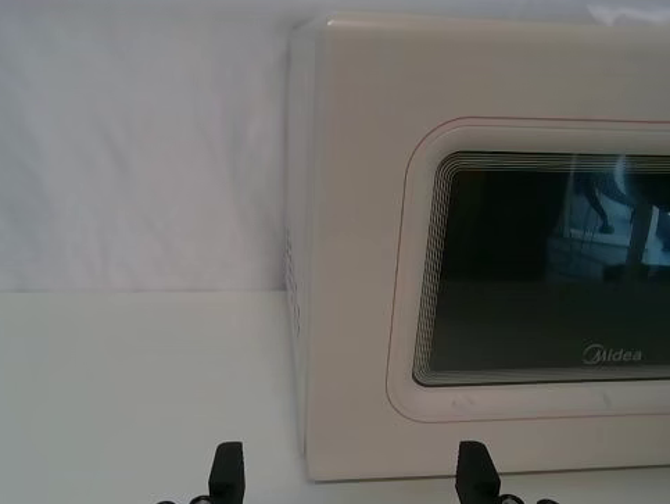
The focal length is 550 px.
Weighing the point at x=39, y=36 against the point at x=354, y=403 for camera distance, the nearer is the point at x=354, y=403.
Between the point at x=176, y=228 and the point at x=580, y=121, the nearer to the camera turns out to be the point at x=580, y=121.
From where the picture was taken, the point at x=472, y=56 is about 22.5 centimeters away.
Measured point to point, the point at x=318, y=428 and the point at x=354, y=403 are 2.3 centimeters apart.
The range from the camera to the point at x=473, y=196 is 25.1 centimeters.
In the real scene, the point at x=472, y=56 and the point at x=39, y=36 are separated by 39.8 centimeters, point to point.
The estimated depth of the point at x=318, y=428 from the camera is 27.7 centimeters.
The estimated distance from the point at x=176, y=228 to the point at x=580, y=121 is 39.5 centimeters.
